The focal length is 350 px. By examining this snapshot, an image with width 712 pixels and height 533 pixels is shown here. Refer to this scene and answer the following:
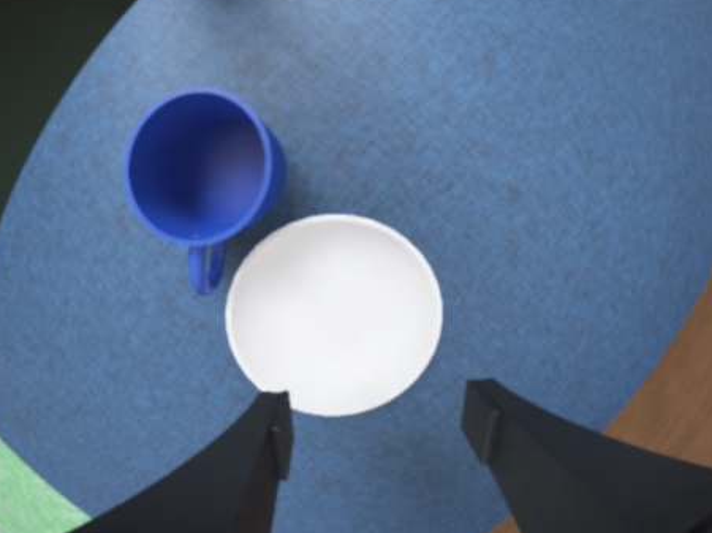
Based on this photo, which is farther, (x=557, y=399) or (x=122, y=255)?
(x=557, y=399)

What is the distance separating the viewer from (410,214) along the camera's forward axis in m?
0.256

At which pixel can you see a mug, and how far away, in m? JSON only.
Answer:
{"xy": [203, 174], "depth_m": 0.231}

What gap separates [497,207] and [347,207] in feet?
0.390

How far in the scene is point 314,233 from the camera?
9.13 inches

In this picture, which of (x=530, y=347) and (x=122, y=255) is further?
(x=530, y=347)

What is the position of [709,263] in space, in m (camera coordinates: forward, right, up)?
(0.312, 0.483, -0.002)

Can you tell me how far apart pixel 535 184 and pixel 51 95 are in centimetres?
66.9

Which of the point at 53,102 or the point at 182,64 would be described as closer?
the point at 182,64

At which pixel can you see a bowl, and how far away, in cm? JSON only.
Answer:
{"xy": [334, 313], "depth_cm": 26.3}

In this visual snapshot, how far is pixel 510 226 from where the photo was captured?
0.876 ft

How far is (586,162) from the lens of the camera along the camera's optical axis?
0.859 feet

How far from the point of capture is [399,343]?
0.263m

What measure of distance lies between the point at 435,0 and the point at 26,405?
22.94 inches

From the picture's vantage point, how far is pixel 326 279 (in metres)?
0.257

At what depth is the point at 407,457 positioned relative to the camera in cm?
30.9

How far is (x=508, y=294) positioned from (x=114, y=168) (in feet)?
1.105

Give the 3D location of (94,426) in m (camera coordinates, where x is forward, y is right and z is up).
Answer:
(0.271, -0.269, -0.170)

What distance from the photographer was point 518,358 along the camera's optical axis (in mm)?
296
